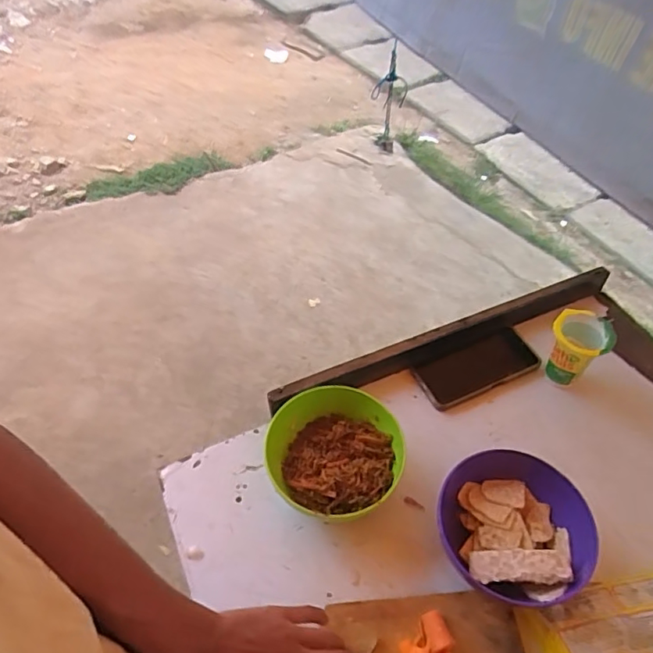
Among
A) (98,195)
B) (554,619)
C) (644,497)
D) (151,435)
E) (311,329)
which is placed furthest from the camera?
(98,195)

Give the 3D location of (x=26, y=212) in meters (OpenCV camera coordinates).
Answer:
(-1.289, -0.488, 2.283)

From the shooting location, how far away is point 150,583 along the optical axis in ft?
1.293

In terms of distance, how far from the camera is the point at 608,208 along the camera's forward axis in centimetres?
257.2

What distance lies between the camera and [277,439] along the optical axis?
606mm

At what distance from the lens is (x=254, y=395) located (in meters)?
1.638

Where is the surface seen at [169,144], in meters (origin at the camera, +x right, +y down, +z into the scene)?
(-0.794, -0.925, 2.698)

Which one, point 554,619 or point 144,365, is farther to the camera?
point 144,365

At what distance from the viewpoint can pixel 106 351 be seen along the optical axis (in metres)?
1.725

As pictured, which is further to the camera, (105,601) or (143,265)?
(143,265)

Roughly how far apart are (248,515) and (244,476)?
0.153 feet

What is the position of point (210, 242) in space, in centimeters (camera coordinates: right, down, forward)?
(-44.5, -32.2, 204.2)

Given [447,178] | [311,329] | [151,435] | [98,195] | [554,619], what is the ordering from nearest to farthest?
1. [554,619]
2. [151,435]
3. [311,329]
4. [98,195]
5. [447,178]

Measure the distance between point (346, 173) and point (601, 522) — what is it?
1990mm

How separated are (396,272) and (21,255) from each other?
55.72 inches

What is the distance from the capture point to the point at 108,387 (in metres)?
1.618

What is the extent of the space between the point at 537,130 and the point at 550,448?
0.839 m

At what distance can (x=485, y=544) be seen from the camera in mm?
557

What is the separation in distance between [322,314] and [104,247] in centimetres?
88.8

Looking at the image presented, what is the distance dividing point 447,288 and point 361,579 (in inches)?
62.46

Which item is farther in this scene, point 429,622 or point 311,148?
point 311,148

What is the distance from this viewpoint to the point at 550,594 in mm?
509

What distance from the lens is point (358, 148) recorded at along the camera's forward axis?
244.7 cm
